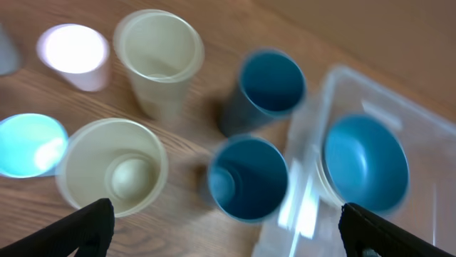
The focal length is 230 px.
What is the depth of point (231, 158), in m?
0.339
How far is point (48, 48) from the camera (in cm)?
30.8
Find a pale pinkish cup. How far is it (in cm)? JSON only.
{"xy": [72, 50], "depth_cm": 32.9}
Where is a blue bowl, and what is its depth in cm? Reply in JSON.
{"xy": [367, 160], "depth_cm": 45.3}
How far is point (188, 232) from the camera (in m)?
0.365
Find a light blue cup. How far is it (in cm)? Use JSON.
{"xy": [25, 143], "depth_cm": 31.0}
